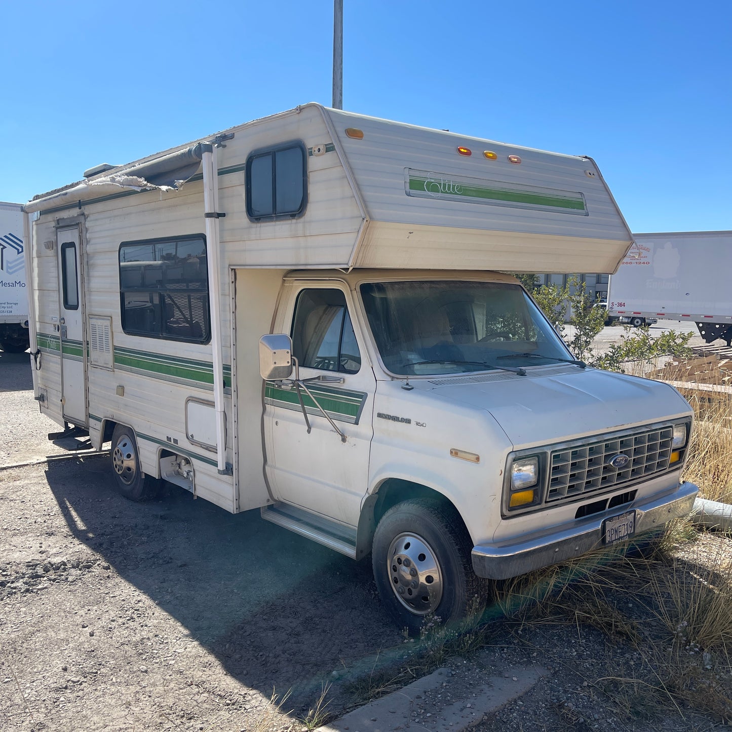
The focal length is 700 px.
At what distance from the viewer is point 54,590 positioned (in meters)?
4.79

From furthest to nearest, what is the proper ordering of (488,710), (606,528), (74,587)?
(74,587), (606,528), (488,710)

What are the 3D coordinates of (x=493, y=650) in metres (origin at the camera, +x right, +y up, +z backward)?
(0.69, -1.54, -3.80)

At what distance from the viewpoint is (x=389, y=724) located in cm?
316

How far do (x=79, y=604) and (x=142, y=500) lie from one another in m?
2.01

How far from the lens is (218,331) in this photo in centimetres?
498

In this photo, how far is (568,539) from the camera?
371cm

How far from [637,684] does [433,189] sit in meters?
2.95

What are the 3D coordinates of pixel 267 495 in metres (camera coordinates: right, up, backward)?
(-0.74, -0.97, -5.27)

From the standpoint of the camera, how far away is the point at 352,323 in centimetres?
441

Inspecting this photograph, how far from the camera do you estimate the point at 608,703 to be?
11.2 ft

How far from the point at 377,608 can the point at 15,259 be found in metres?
15.2

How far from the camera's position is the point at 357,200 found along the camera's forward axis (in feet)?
12.8

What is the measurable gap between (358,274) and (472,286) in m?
0.91

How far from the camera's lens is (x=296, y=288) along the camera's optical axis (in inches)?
194

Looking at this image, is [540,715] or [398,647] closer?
[540,715]

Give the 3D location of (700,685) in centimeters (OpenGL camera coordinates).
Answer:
(165, -158, -347)

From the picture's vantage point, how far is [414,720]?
3.18m

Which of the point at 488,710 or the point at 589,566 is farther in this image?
the point at 589,566

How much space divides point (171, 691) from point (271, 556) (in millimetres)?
1816

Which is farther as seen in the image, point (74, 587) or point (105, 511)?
point (105, 511)

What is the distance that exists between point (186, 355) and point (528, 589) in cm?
314

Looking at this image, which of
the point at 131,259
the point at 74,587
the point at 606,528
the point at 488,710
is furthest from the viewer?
the point at 131,259
